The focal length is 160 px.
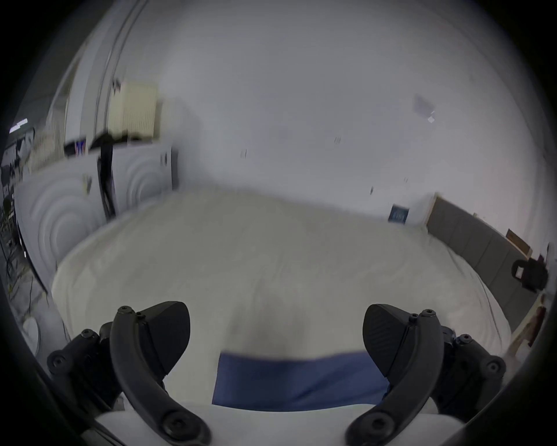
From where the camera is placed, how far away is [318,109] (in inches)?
35.33

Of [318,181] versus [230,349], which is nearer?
[230,349]

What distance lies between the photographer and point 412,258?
2.148 ft

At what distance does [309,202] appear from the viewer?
1.191 meters

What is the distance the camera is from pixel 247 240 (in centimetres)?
67.8

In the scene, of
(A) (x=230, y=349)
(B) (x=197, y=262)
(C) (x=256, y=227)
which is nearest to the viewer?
(A) (x=230, y=349)

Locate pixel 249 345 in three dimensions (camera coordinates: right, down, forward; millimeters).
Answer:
(-66, 272, 301)

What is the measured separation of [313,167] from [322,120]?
328mm

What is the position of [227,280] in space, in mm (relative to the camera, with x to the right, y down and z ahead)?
(-154, 172, 467)

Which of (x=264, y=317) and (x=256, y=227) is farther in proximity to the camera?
(x=256, y=227)

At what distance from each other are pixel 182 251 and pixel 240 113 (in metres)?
0.934

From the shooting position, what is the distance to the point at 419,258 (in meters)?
0.656

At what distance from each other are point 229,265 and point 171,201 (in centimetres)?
75.5

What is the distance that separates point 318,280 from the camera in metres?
0.516

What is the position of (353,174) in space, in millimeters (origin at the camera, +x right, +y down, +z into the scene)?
(522, -343, 1052)

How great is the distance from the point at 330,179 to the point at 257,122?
0.636 meters

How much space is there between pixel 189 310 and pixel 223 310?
0.092 metres

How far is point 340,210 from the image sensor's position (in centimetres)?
118.0

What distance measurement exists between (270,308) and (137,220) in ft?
2.666

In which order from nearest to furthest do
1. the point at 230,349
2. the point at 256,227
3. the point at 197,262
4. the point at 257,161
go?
the point at 230,349, the point at 197,262, the point at 256,227, the point at 257,161

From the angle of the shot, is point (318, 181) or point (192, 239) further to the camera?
point (318, 181)

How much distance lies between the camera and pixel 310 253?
0.646 m

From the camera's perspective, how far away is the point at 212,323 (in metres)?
0.331
